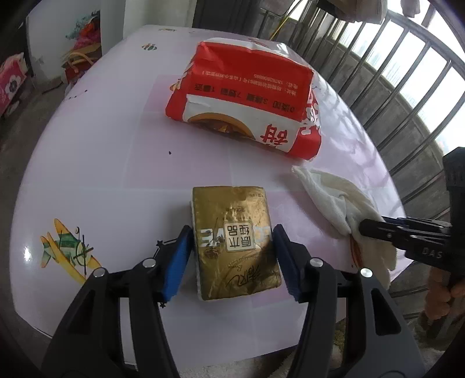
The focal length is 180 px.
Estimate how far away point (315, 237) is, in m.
0.152
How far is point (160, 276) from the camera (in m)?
0.070
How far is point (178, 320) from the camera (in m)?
0.094
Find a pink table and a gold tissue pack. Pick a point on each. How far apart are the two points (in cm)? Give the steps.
Pink table: at (116, 162), depth ≈ 13.8 cm
Gold tissue pack: at (235, 238), depth ≈ 10.5 cm
Offset across the image ≈ 12.1 cm
Depth offset = 13.8 - 10.5 = 3.3 cm
Total distance = sqrt(offset across the image^2 + depth offset^2) = sqrt(12.1^2 + 3.3^2) = 12.5 cm
